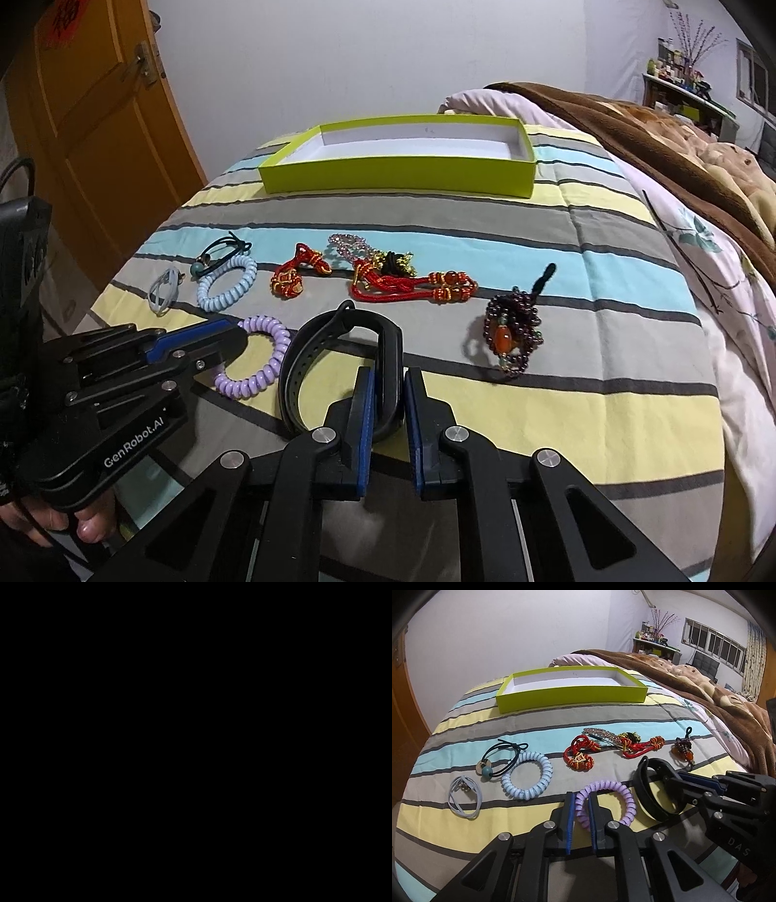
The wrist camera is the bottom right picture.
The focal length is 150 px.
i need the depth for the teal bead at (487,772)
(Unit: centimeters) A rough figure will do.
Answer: 13
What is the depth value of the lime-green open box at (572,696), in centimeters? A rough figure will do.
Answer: 23
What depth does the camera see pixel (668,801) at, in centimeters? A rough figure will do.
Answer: 13
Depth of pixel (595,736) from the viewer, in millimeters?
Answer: 183
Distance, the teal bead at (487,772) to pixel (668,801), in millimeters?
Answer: 192
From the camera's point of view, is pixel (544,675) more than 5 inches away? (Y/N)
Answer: Y
